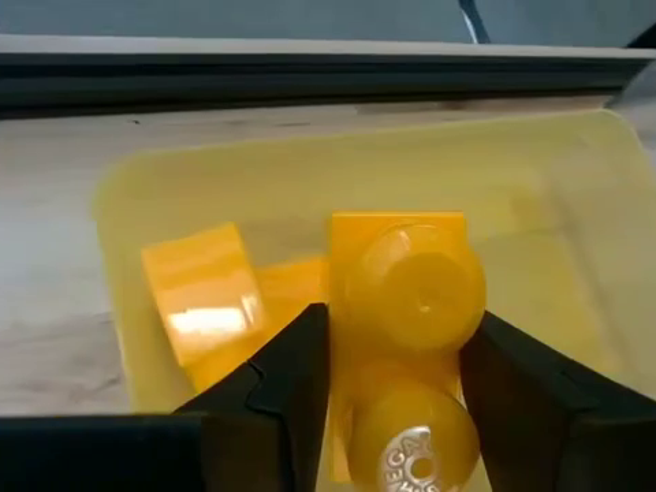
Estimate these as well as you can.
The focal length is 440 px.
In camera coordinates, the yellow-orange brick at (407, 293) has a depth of 8 centimetres.
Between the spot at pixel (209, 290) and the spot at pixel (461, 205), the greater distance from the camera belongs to the spot at pixel (461, 205).
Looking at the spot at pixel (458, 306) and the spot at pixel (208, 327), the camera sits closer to the spot at pixel (458, 306).
